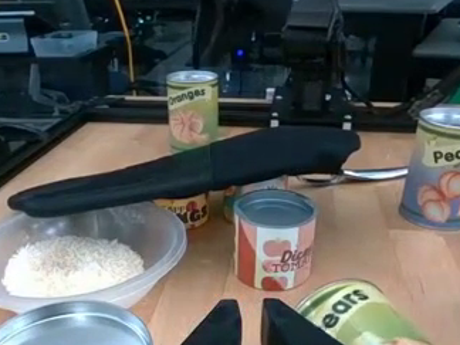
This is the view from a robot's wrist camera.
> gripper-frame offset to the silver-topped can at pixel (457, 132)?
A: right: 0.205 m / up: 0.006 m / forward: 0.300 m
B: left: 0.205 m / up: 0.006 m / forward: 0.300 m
A: right: 0.205 m / up: 0.006 m / forward: 0.300 m
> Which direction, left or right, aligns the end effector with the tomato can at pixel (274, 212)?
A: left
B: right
B: right
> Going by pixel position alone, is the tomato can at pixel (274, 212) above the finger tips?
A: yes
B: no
A: yes
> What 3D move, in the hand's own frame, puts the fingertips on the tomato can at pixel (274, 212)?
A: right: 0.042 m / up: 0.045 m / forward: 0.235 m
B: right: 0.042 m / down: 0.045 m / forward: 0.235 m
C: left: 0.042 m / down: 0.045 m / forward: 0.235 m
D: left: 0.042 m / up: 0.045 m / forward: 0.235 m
B: right: 0.042 m / down: 0.045 m / forward: 0.235 m
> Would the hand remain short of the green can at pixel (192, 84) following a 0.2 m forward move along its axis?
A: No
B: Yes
B: Yes
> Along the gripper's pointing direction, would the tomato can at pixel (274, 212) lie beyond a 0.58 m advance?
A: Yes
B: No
B: No
